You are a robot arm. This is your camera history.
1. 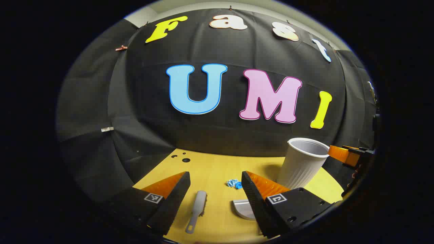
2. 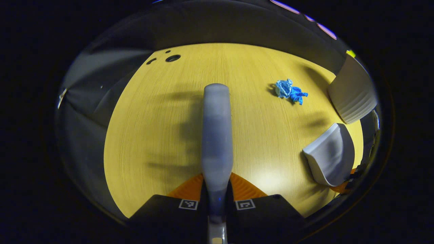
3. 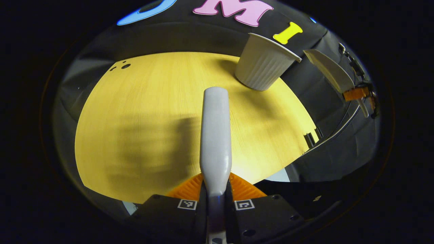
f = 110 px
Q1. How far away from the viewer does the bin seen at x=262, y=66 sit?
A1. 29.4 centimetres

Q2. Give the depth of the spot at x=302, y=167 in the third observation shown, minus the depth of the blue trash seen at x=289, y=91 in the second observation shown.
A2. 59.5 centimetres

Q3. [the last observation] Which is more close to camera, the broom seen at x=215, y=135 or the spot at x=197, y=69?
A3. The broom seen at x=215, y=135

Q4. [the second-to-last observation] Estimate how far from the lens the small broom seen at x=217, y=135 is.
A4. 11.6 centimetres

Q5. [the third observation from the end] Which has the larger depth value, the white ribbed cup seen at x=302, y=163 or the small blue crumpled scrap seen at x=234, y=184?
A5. The small blue crumpled scrap

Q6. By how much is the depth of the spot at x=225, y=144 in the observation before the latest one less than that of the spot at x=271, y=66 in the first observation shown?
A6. 32.4 centimetres

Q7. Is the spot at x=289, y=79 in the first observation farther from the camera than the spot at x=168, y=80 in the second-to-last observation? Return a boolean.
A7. True

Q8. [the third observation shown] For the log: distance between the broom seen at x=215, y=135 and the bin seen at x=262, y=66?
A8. 33.3 centimetres

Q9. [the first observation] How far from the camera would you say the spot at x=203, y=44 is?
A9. 43.1 centimetres

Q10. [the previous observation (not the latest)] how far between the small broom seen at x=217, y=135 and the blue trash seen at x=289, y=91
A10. 20.1 centimetres

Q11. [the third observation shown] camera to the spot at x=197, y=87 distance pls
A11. 33.4 centimetres

